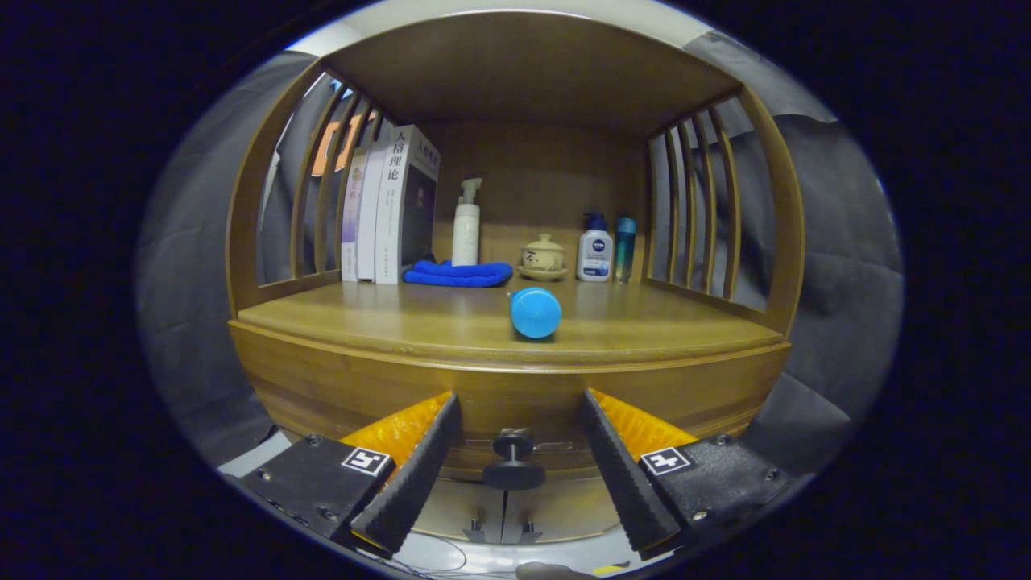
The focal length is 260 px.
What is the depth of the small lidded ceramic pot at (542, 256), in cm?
43.1
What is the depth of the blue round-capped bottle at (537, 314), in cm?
15.1
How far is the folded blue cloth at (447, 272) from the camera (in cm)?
37.2
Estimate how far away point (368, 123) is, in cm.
27.8
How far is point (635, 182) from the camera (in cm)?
44.1
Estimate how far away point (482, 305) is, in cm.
23.7
